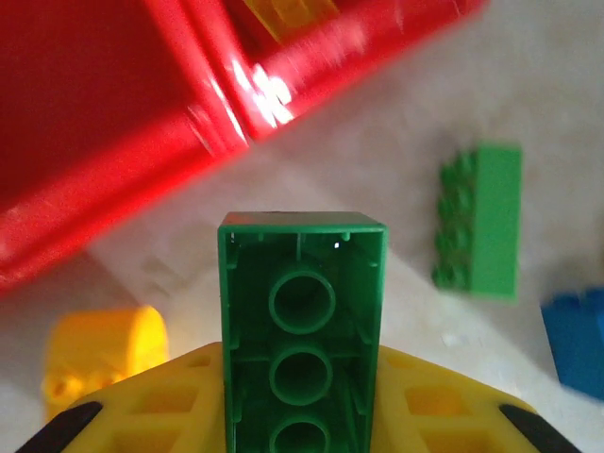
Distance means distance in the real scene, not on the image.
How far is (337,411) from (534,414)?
4.0 centimetres

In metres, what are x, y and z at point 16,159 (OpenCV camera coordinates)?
(-0.131, -0.033, 0.172)

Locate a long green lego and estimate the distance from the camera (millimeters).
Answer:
(302, 326), 76 millimeters

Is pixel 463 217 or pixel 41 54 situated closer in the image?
pixel 463 217

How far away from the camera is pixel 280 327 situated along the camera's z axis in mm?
74

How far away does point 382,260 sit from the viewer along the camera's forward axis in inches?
2.76

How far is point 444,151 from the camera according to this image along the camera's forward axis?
0.183 meters

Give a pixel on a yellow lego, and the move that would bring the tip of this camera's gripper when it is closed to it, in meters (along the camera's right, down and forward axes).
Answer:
(105,354), offset (-0.069, 0.010, 0.037)

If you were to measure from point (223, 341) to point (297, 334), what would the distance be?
1.8cm

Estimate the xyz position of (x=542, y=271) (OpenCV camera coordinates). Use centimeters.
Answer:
(12.0, 2.0, 17.8)

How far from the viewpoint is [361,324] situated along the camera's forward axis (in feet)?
0.261

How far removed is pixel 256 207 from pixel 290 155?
3.0 centimetres

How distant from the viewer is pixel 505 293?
14.5 cm

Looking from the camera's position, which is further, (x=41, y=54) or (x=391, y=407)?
(x=41, y=54)

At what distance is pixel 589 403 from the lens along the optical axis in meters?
0.172

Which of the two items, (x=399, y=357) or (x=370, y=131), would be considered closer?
(x=399, y=357)

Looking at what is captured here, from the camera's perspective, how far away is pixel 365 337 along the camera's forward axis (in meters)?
0.076

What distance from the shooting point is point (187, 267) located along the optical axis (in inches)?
6.80

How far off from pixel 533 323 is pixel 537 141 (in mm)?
90
